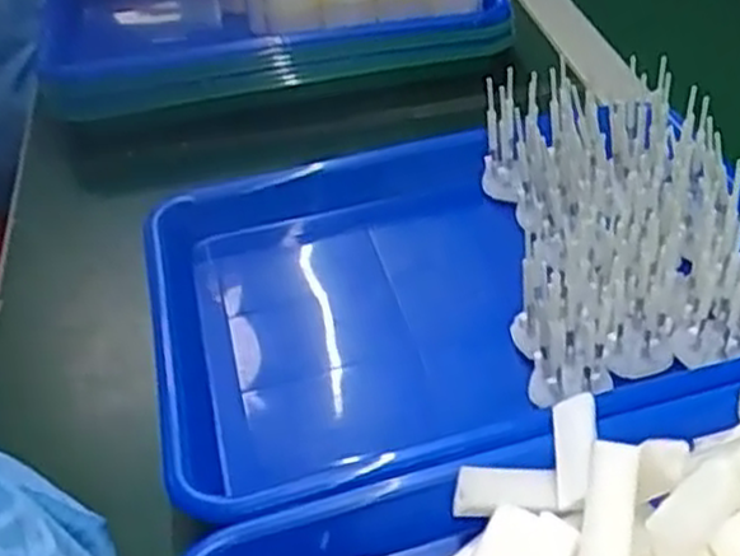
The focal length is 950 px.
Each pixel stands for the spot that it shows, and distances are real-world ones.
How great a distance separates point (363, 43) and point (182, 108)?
0.137 m

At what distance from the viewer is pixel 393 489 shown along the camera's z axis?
1.266ft

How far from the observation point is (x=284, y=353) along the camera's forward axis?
1.679ft

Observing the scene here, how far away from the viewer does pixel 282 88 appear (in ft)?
2.286

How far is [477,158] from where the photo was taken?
0.593 metres

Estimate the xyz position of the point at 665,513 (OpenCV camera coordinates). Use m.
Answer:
(0.103, 0.082, 0.318)

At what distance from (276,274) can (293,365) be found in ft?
0.235

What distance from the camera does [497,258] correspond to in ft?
1.801

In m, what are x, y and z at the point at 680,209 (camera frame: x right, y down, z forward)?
(0.171, -0.038, 0.505)

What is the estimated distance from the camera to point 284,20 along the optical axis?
2.327 feet

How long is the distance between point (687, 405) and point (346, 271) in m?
0.224

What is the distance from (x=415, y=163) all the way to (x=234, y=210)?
11.3cm

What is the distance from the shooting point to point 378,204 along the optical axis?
592 millimetres

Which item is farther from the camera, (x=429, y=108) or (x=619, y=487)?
(x=429, y=108)

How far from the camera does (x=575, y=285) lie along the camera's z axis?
0.464 m

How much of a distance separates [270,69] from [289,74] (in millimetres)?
14

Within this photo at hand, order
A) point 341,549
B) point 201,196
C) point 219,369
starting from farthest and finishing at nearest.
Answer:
point 201,196 → point 219,369 → point 341,549

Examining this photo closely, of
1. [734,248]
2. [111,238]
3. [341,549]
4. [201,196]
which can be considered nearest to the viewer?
[341,549]

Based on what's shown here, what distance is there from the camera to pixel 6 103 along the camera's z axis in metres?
1.208

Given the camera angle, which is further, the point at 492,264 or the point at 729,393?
the point at 492,264

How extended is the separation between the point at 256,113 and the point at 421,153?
0.161 meters

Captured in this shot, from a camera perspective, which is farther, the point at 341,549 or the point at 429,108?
the point at 429,108

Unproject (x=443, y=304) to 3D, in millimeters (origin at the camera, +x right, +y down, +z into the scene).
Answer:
(41, 15, 519)
